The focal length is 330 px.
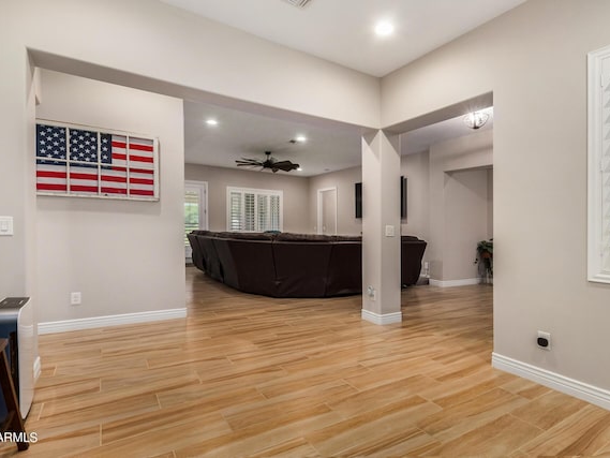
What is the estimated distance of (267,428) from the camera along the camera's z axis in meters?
1.78

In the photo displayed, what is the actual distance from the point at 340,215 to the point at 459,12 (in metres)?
7.07

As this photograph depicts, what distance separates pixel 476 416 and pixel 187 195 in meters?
8.28

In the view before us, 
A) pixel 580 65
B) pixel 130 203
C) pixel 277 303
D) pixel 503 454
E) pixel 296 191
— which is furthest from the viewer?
pixel 296 191

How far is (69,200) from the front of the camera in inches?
134

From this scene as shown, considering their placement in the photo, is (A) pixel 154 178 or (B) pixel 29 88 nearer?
(B) pixel 29 88

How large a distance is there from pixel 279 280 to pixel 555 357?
3.50m

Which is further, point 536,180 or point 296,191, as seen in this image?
point 296,191

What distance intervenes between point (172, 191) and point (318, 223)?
6.70m

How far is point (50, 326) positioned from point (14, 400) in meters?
2.07

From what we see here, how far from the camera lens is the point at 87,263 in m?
3.48

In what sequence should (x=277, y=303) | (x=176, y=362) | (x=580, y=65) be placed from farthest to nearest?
(x=277, y=303) > (x=176, y=362) > (x=580, y=65)

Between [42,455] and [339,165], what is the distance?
8.10m

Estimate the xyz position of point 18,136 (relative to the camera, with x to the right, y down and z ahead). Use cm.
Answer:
(-176, -57, 203)

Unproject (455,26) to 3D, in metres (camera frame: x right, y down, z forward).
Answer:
(1.24, -1.68, 2.73)

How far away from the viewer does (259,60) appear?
2.89 meters

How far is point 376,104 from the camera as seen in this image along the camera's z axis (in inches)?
145

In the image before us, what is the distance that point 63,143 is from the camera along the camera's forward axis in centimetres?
334

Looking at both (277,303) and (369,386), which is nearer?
(369,386)

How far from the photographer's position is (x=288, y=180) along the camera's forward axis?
10.4 meters

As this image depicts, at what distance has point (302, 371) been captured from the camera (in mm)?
2496

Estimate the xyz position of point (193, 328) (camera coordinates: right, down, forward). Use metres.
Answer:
(-1.19, 1.06, 3.52)

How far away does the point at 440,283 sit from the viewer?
6.31 metres
